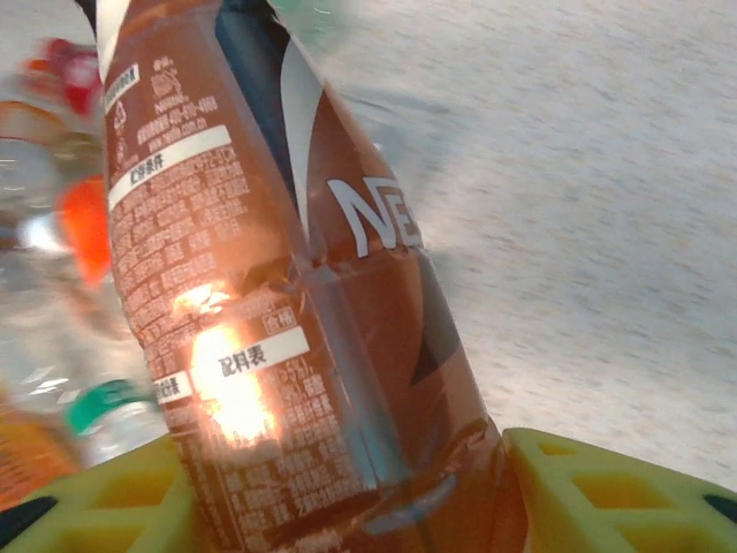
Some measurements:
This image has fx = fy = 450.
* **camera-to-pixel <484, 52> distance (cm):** 30.0
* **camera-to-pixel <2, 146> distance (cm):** 32.1
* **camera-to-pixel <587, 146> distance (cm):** 26.0
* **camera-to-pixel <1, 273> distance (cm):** 28.1
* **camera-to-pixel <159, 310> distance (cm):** 6.1
